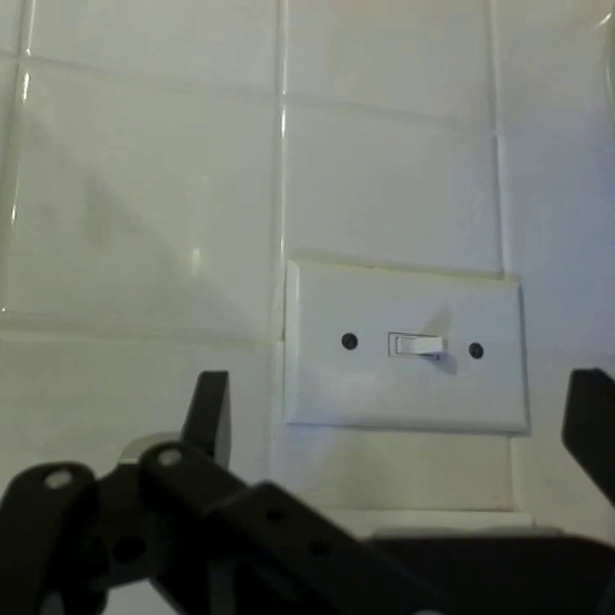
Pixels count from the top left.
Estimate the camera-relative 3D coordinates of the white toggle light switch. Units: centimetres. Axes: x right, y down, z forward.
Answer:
(5.9, 1.5, 27.3)
